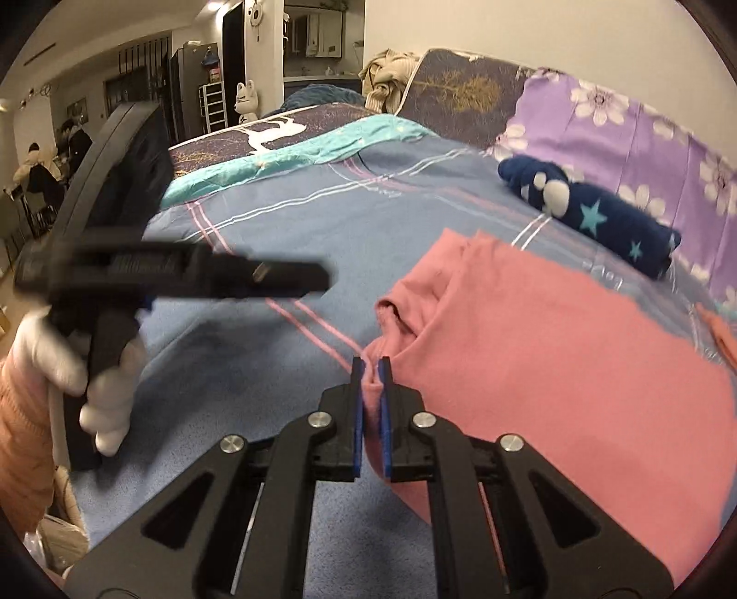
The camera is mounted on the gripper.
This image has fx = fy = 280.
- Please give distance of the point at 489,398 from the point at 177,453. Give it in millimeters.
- 185 millimeters
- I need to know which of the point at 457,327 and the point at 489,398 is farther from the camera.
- The point at 457,327
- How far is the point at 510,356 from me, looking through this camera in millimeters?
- 169 millimeters
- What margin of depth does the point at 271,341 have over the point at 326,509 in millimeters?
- 79 millimeters
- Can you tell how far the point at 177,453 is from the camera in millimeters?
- 115 millimeters
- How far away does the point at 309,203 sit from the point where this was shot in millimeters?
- 397 millimeters
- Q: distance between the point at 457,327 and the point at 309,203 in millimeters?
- 302 millimeters
